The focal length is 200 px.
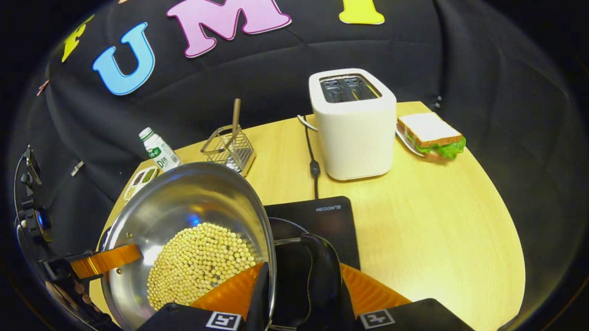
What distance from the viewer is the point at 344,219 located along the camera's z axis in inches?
9.46

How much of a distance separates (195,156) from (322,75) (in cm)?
46.9

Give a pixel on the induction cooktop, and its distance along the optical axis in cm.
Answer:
(315, 223), 24.8 cm

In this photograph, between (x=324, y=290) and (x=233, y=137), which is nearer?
(x=324, y=290)

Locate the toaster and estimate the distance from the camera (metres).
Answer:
[353, 122], 0.251 metres

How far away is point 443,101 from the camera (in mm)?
642

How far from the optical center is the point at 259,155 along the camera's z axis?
0.49 metres

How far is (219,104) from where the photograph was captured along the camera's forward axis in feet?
2.16

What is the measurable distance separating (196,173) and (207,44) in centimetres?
57.6

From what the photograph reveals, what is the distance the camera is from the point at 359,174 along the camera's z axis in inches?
12.77

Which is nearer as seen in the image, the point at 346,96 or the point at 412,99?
the point at 346,96

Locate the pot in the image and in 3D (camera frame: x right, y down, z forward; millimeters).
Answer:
(189, 241), at (-139, 111, 212)

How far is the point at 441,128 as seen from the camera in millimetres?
307

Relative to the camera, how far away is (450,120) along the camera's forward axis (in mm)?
646

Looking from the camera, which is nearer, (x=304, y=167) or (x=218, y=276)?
(x=218, y=276)

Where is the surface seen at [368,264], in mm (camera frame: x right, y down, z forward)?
(100, 149, 219)

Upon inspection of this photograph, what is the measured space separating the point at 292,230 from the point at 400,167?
0.24 m

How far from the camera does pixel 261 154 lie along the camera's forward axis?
0.49 meters

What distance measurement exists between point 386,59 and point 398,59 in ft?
0.19

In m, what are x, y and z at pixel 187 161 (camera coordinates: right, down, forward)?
(-0.352, -0.019, 0.577)
